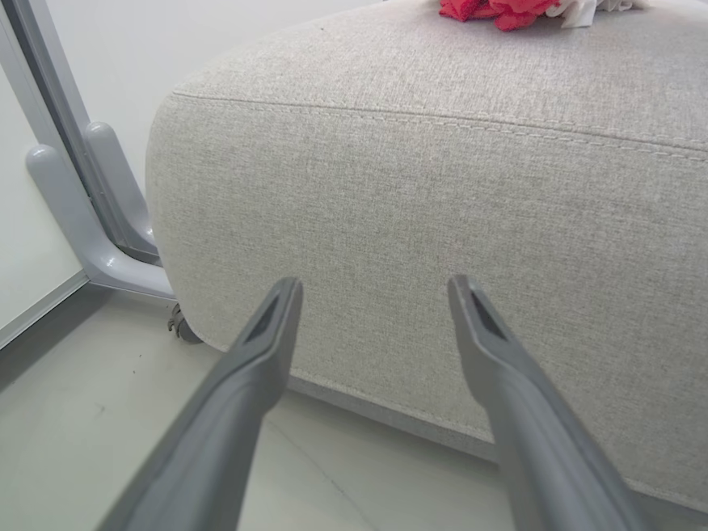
Input: Which lies at the greater depth: point 333,187 or point 65,442?
Output: point 65,442
Input: Q: distance between point 583,341 and point 149,341? Answer in cm. Roughly is fine.
Output: 52
Input: hey which is further back, point 482,322 or point 149,341
Output: point 149,341
Input: What is the depth value of point 577,146? Answer in cm. Roughly is fine.
Output: 17
Input: Please estimate how far point 65,442 lies from point 482,322. Answer in cm. Roughly is fine.
Output: 52
